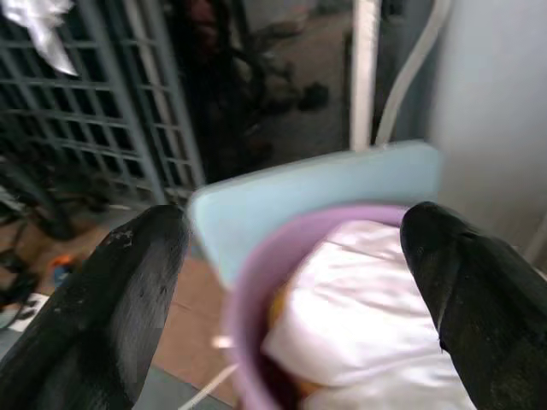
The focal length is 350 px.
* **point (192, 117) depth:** 104cm
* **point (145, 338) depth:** 7cm
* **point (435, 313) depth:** 9cm
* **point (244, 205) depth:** 45cm
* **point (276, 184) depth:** 44cm
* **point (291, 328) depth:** 38cm
